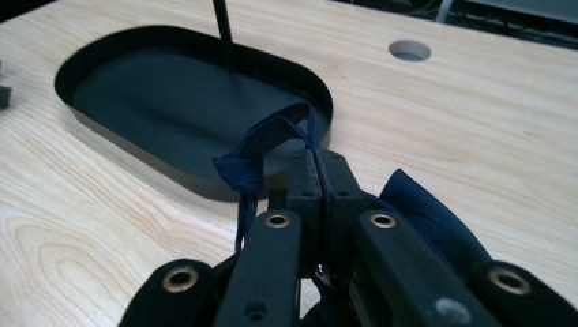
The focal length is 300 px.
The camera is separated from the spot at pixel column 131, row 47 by 0.362 meters.
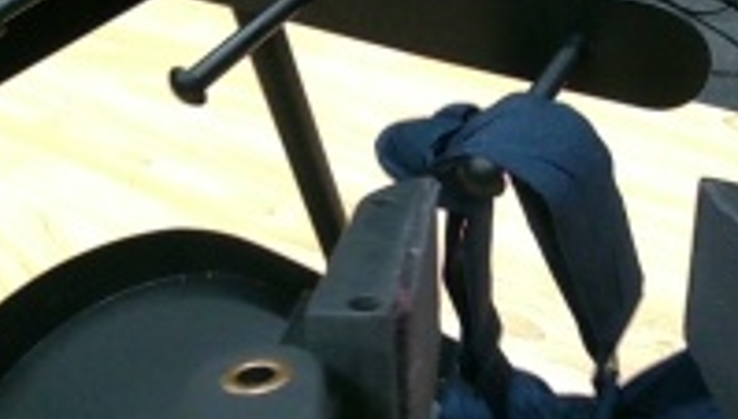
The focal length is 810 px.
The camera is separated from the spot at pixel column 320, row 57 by 0.534 meters.
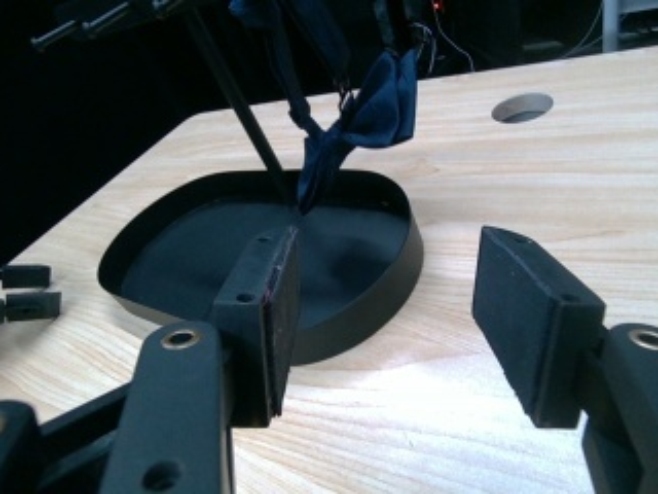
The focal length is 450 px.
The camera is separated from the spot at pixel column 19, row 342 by 0.411 meters.
